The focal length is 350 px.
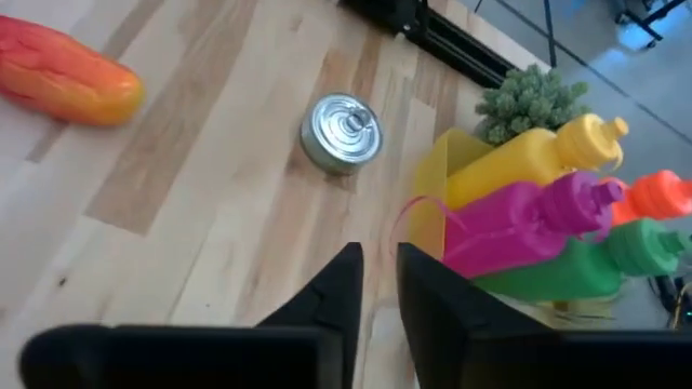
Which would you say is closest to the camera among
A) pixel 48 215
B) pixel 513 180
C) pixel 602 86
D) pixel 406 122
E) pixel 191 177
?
pixel 48 215

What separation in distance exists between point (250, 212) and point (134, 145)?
0.11 meters

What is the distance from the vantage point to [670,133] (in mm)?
3246

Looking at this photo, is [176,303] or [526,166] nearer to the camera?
[176,303]

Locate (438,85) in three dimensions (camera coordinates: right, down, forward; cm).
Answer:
(13.8, -16.5, 52.6)

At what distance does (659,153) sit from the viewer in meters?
2.99

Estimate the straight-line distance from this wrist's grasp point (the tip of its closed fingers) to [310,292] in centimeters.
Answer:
4.2

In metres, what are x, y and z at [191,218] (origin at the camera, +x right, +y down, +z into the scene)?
(-0.133, 0.019, 0.303)

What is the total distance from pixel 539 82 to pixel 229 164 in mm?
362

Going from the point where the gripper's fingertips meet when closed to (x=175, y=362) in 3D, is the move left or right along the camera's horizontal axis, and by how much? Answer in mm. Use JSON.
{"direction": "left", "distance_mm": 28}

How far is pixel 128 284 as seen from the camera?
265 millimetres

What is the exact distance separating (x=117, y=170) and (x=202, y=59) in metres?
0.14

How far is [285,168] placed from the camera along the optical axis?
14.25 inches

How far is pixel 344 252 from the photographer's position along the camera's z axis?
0.10 m

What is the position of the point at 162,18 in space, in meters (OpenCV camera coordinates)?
(-0.188, -0.182, 0.357)

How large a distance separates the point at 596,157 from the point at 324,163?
247 millimetres

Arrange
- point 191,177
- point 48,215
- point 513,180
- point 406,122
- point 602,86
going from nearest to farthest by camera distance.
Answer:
point 48,215
point 191,177
point 513,180
point 406,122
point 602,86

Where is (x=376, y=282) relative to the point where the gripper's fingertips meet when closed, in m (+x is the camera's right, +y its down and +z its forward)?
(0.021, 0.071, 0.254)

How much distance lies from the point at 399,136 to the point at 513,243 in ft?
0.69

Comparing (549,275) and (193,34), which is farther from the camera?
(193,34)

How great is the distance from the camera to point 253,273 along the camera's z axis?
310 millimetres

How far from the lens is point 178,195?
305mm

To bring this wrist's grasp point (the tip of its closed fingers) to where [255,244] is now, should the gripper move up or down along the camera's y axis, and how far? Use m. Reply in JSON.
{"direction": "down", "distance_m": 0.026}

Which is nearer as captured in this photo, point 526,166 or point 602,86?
point 526,166

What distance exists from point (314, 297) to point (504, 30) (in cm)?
303.7

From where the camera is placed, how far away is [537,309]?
37.0 centimetres

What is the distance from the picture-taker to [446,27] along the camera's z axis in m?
0.56
